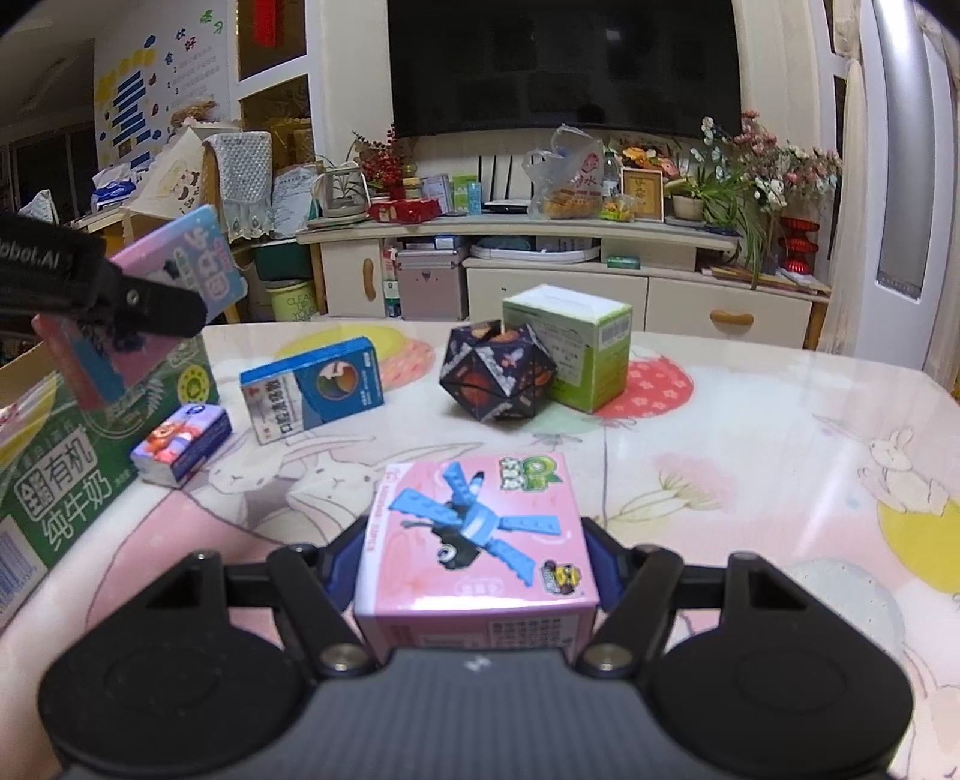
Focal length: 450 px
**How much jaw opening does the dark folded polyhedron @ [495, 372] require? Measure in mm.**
74 millimeters

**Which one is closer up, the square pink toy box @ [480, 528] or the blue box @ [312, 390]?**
the square pink toy box

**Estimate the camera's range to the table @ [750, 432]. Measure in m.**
0.267 meters

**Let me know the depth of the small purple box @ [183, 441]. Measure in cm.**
25.1 centimeters

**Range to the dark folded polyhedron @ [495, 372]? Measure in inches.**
10.5 inches

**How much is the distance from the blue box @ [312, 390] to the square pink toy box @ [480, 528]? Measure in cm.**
21.4 centimeters

